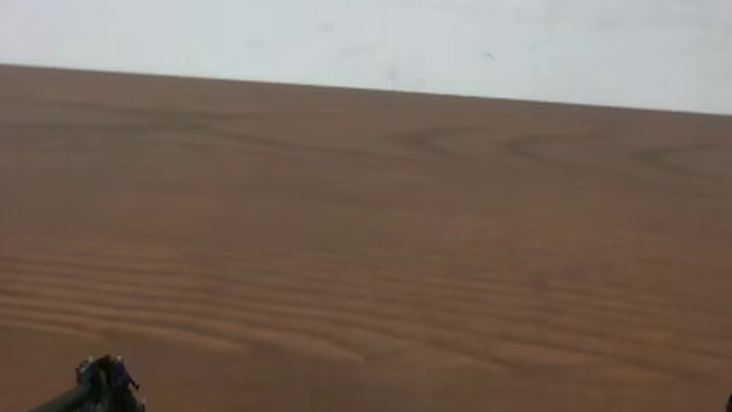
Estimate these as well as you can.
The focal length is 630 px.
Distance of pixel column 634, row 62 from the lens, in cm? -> It's 56.5 centimeters away.
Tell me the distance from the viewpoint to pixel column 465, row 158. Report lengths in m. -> Roughly 0.500 meters.
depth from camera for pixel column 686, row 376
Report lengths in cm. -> 30.8 centimeters or so.
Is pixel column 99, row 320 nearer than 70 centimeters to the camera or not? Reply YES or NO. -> YES
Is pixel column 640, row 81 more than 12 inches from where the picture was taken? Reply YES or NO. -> YES
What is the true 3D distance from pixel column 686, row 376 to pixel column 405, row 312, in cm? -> ~15.2 centimeters
